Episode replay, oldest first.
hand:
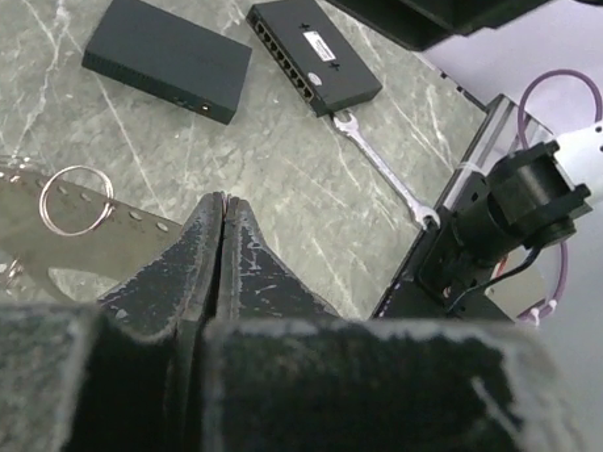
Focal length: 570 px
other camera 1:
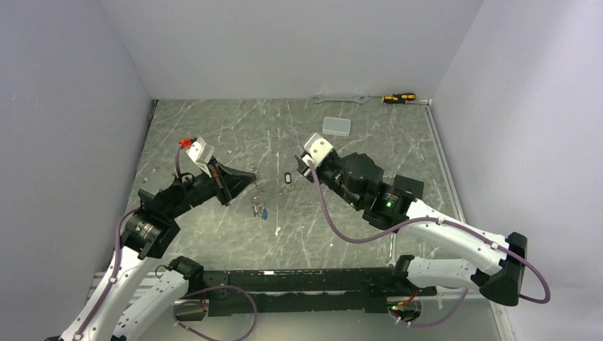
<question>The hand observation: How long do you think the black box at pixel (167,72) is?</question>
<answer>16.0 centimeters.</answer>
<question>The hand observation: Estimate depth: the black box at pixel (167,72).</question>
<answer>56.6 centimeters.</answer>
